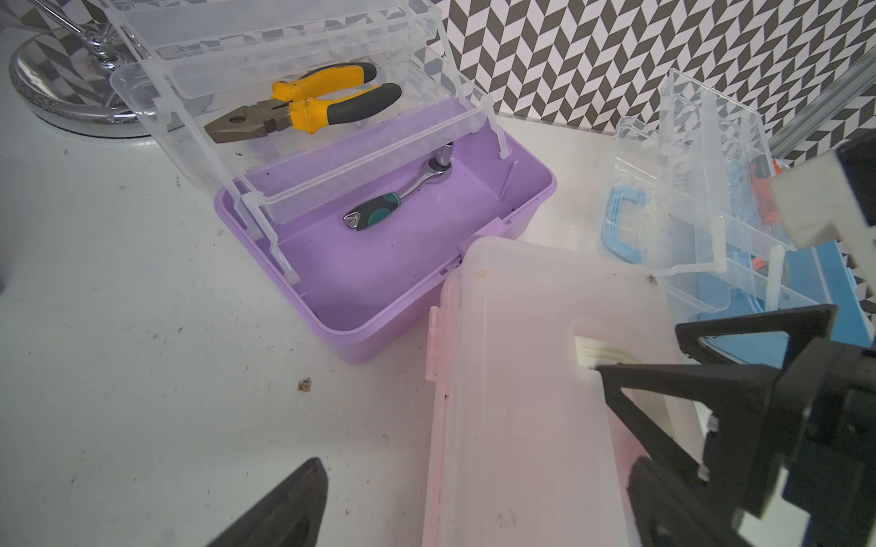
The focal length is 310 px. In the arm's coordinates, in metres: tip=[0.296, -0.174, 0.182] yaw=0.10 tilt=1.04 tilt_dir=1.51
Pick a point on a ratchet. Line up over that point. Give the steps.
Ratchet: pixel (397, 200)
Going straight down, the gripper lands at: (399, 474)
Gap right in the picture ≈ -0.027 m
Gap up in the picture ≈ 0.253 m
Picture right, in the arm's axes = (cos(yaw), sin(yaw)) = (cos(0.10), sin(0.10)) = (0.995, 0.100)
Picture up, in the arm's axes = (-sin(yaw), cos(yaw)) = (-0.100, 0.995)
Move = gap right * picture right + gap up * picture up = -0.027 * (0.995, 0.100) + 0.253 * (-0.100, 0.995) = (-0.052, 0.249) m
New position = tip + move = (0.296, -0.174) + (-0.052, 0.249) = (0.244, 0.075) m
Length of the move = sqrt((-0.052)^2 + 0.249^2) = 0.254 m
Lined up before the move (within 0.02 m)? 0.254 >= 0.02, so no
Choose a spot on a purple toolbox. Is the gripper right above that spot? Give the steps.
Purple toolbox: pixel (379, 283)
Going straight down, the gripper lands at: (399, 474)
Gap right in the picture ≈ -0.034 m
Gap up in the picture ≈ 0.154 m
Picture right, in the arm's axes = (cos(yaw), sin(yaw)) = (cos(0.10), sin(0.10)) = (0.995, 0.100)
Picture up, in the arm's axes = (-sin(yaw), cos(yaw)) = (-0.100, 0.995)
Move = gap right * picture right + gap up * picture up = -0.034 * (0.995, 0.100) + 0.154 * (-0.100, 0.995) = (-0.049, 0.150) m
New position = tip + move = (0.296, -0.174) + (-0.049, 0.150) = (0.247, -0.024) m
Length of the move = sqrt((-0.049)^2 + 0.150^2) = 0.158 m
Lined up (within 0.02 m)? 0.158 >= 0.02, so no
